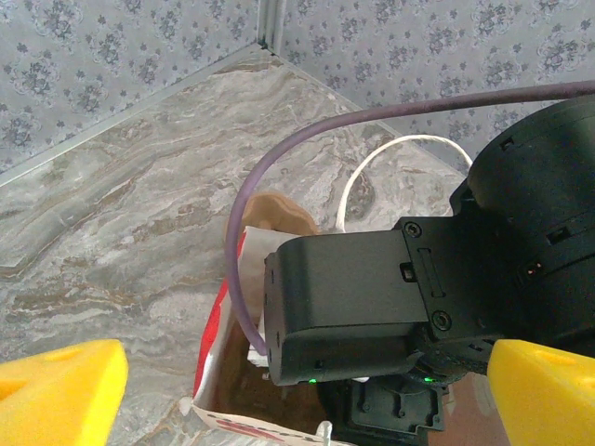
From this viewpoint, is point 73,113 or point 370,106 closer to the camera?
point 73,113

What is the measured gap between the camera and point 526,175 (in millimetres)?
115

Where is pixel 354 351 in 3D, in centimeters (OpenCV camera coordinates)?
(2.1, 5.1, 14.5)

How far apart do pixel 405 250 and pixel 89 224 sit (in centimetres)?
50.1

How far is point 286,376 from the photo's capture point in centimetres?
14.4

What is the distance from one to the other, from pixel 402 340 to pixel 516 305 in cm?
4.4

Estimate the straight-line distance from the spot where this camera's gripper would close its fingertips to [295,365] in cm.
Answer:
5.3

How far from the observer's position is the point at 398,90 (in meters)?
0.745

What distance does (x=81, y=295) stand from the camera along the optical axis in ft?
1.499

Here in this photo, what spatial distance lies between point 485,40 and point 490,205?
0.596m

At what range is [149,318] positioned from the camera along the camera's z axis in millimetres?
457

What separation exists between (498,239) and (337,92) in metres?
0.776

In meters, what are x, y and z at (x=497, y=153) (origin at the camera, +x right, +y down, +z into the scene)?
(0.068, -0.024, 0.125)

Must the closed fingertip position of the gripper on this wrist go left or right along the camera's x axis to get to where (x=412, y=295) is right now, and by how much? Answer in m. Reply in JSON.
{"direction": "right", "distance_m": 0.039}

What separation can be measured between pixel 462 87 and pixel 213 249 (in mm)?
526

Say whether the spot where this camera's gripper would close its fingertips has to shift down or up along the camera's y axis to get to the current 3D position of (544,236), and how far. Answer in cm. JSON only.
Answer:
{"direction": "up", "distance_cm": 3.1}

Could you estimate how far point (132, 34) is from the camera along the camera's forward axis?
1.912 ft

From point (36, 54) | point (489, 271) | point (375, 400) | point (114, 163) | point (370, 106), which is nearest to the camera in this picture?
point (489, 271)

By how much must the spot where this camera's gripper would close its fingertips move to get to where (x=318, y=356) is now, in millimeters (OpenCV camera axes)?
(5, 17, 50)

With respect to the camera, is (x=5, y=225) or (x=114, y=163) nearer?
(x=5, y=225)

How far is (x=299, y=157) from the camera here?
64.7 centimetres

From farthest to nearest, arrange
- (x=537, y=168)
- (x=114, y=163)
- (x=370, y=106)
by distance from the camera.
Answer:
1. (x=370, y=106)
2. (x=114, y=163)
3. (x=537, y=168)

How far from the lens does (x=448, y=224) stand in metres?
0.152

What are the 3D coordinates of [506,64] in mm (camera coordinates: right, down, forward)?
(336, -262, 594)

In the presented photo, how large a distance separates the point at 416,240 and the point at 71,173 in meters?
0.573

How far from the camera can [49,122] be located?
0.559 meters

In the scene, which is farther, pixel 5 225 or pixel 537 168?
pixel 5 225
